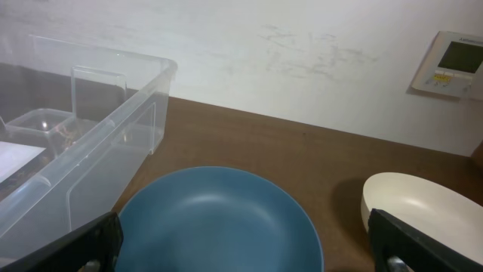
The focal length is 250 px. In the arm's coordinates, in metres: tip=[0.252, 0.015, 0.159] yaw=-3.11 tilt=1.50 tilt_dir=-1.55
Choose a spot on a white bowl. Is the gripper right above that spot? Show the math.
White bowl: pixel (440, 212)
Going straight down, the gripper lands: below the picture
Offset right in the picture ≈ 0.335 m
Offset up in the picture ≈ 0.206 m
Picture right, in the arm's axes = (cos(yaw), sin(yaw)) = (cos(-3.11), sin(-3.11)) = (-1.000, -0.032)
Picture up, in the arm's axes = (-sin(yaw), cos(yaw)) = (0.032, -1.000)
Move = offset right × picture right + offset up × picture up = 0.335 × (-1.000, -0.032) + 0.206 × (0.032, -1.000) = (-0.328, -0.217) m
New position = tip + move = (0.252, 0.015) + (-0.328, -0.217) = (-0.076, -0.202) m
Distance to move = √((-0.328)² + (-0.217)²) = 0.393 m
Lined up (within 0.02 m)? 0.393 ≥ 0.02, so no
